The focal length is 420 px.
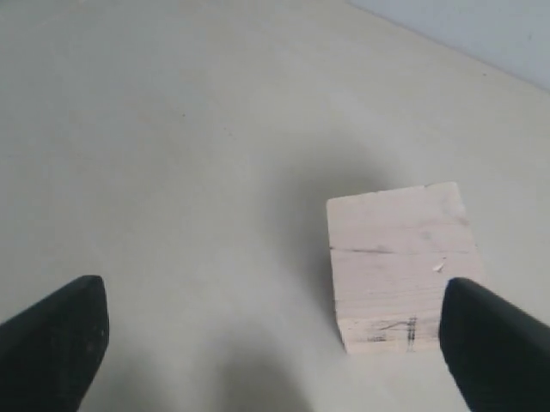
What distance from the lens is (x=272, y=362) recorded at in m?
0.299

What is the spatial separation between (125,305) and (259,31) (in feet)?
1.179

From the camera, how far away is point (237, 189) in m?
0.395

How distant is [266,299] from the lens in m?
0.327

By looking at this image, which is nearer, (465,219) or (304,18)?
(465,219)

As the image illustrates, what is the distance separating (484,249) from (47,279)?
0.369 meters

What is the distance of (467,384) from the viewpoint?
0.106m

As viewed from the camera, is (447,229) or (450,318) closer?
(450,318)

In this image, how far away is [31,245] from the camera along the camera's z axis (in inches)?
16.27

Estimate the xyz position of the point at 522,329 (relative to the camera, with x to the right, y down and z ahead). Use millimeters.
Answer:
(51, 29, 88)

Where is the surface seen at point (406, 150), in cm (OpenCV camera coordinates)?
(11.8, -3.5, 37.8)

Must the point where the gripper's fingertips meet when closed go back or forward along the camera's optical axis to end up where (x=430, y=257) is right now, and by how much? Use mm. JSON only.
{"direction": "forward", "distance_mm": 120}

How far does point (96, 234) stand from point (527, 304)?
0.358m

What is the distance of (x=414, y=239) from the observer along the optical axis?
24.8 cm

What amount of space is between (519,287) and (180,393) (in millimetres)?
247

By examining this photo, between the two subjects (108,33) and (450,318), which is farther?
(108,33)

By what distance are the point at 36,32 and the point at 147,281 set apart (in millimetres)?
512

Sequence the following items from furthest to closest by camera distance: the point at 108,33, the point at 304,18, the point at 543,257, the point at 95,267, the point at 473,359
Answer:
the point at 108,33 > the point at 304,18 > the point at 95,267 > the point at 543,257 > the point at 473,359

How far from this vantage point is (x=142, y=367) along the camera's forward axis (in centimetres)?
31.9

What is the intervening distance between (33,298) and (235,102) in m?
0.271

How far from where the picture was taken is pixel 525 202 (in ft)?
1.085

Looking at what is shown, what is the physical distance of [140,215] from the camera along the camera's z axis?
0.404m

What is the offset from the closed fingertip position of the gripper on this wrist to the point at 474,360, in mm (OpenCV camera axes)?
(49, 9, -17)

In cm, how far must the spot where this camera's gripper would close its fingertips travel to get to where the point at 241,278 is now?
22.6

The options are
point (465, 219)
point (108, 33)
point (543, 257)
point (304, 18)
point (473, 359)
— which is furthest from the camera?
point (108, 33)

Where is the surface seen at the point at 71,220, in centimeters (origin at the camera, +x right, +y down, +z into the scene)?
(-19.9, 3.0, 41.9)

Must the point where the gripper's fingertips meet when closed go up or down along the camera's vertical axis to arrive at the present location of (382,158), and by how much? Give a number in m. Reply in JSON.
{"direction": "up", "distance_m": 0.060}
